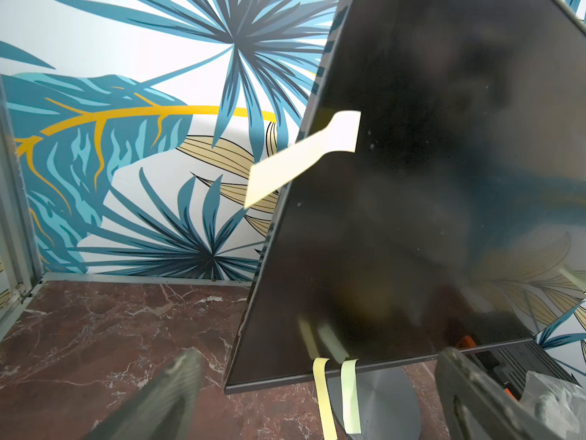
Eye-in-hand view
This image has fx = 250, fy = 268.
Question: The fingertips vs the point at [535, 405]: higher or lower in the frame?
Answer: higher

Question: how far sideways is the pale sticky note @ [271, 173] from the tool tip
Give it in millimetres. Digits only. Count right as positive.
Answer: -17

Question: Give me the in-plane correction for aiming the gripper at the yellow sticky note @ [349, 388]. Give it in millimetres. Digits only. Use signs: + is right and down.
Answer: (+37, +215)

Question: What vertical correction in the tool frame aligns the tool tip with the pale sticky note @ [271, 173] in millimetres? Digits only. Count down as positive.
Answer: -62

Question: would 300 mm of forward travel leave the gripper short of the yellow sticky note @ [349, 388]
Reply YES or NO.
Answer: NO

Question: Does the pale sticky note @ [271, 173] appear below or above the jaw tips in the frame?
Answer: above

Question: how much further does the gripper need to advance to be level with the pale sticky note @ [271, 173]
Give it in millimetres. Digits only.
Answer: 24

